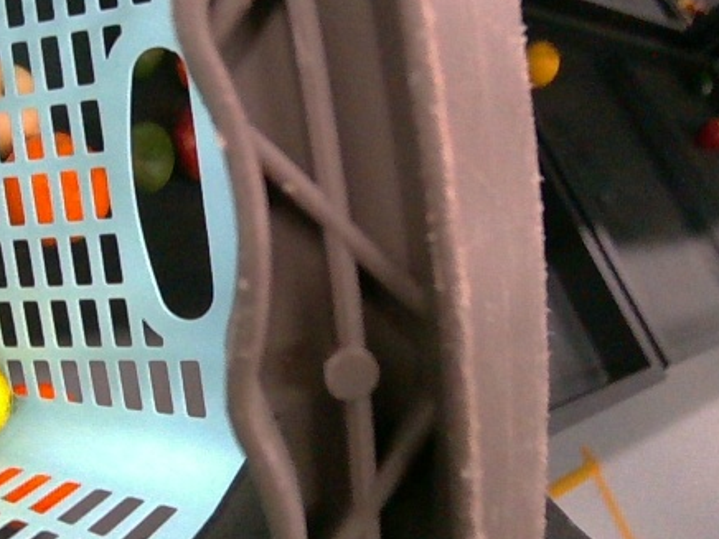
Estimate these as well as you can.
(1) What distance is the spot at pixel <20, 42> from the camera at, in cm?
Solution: about 24.6cm
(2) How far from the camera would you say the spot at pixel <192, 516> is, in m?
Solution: about 0.238m
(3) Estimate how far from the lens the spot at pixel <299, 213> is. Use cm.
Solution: about 6.9cm
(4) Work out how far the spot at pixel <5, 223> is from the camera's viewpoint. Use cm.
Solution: about 26.7cm
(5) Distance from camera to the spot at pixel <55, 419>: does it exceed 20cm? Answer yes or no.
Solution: yes
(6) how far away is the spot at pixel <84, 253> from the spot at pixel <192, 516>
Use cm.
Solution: about 11.9cm
